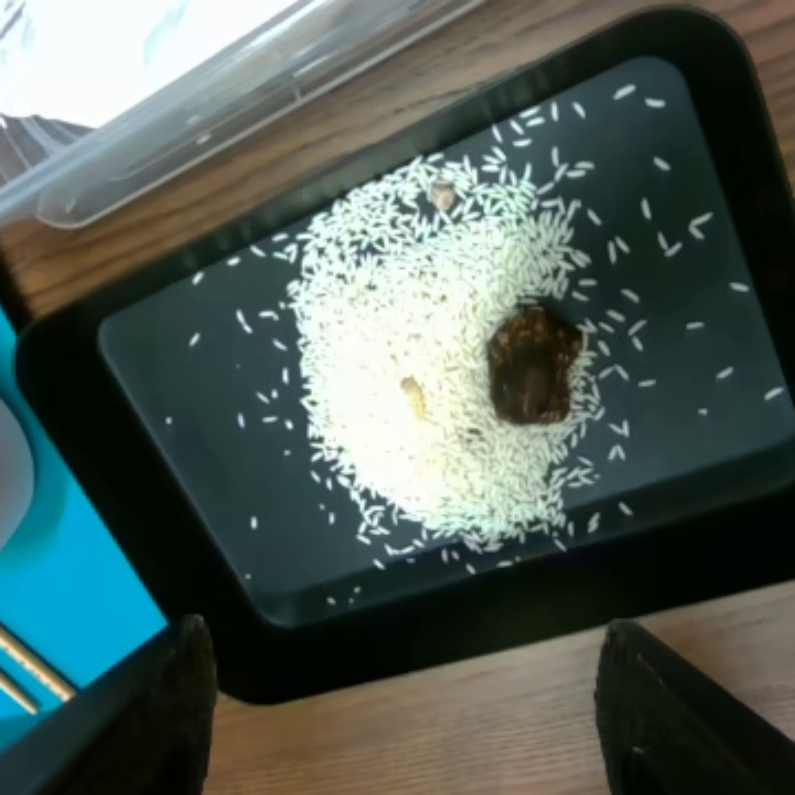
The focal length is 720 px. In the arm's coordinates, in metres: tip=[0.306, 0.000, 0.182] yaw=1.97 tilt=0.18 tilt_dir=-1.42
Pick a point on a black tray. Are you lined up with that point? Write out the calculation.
Black tray: pixel (745, 482)
Going straight down, the gripper lands at: (490, 303)
Error right in the picture: about 0.100 m
Error up in the picture: about -0.066 m
Picture right, in the arm's axes = (cos(yaw), sin(yaw)) = (cos(1.97), sin(1.97)) = (-0.389, 0.921)
Picture up, in the arm's axes = (-sin(yaw), cos(yaw)) = (-0.921, -0.389)
Move = error right * picture right + error up * picture up = 0.100 * (-0.389, 0.921) + (-0.066) * (-0.921, -0.389) = (0.022, 0.118) m
New position = tip + move = (0.306, 0.000) + (0.022, 0.118) = (0.328, 0.118) m
Length of the move = sqrt(0.022^2 + 0.118^2) = 0.120 m
Lined up (within 0.02 m)? 0.120 >= 0.02, so no
